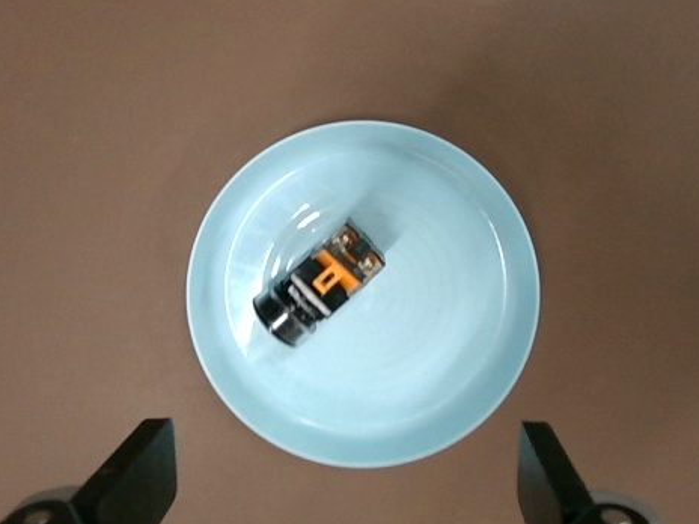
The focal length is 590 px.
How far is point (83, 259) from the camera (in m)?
0.320
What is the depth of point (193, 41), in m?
0.307
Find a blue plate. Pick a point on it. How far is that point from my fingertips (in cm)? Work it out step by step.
Where the fingertips would meet: at (347, 452), depth: about 16.4 cm
Blue plate: at (395, 377), depth: about 32.7 cm
Forward = object depth - fingertip depth = 32.7 - 16.4 = 16.3 cm
Right of the fingertips: about 1.7 cm
Down from the fingertips: about 1.9 cm
Distance = sqrt(forward^2 + right^2 + down^2) = sqrt(16.3^2 + 1.7^2 + 1.9^2) = 16.5 cm
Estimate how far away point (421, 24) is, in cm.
30.9
